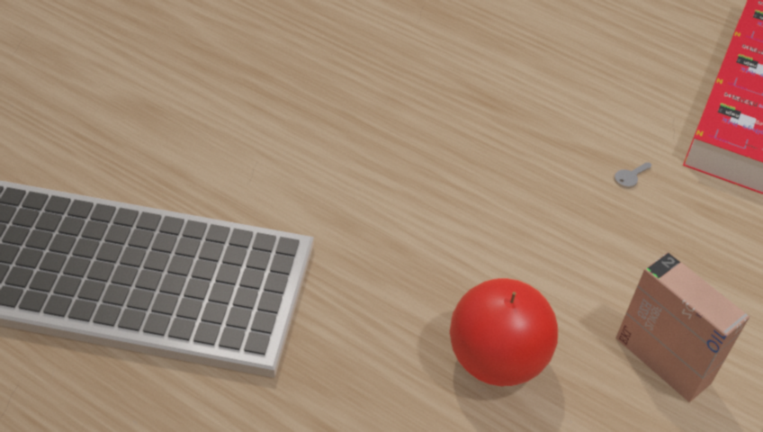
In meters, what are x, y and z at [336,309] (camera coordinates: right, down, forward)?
(-0.035, 0.072, 0.792)

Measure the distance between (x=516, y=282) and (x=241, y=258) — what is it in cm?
21.6

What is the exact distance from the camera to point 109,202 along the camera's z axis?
0.830m

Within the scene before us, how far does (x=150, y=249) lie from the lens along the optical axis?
0.801 meters

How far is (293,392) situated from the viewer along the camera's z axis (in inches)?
29.13

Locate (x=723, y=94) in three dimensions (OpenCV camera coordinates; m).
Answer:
(0.317, -0.113, 0.942)

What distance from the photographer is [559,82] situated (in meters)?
0.992

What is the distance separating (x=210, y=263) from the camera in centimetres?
79.2

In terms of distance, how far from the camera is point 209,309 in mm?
763

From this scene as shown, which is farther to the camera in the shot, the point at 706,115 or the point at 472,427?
the point at 706,115

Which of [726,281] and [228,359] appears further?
[726,281]

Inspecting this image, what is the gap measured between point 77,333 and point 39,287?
51 mm

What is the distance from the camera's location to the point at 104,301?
2.501 ft

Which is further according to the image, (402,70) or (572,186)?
(402,70)

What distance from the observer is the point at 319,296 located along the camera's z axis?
2.622ft

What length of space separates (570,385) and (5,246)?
44.5 centimetres

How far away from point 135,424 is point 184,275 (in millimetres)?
124
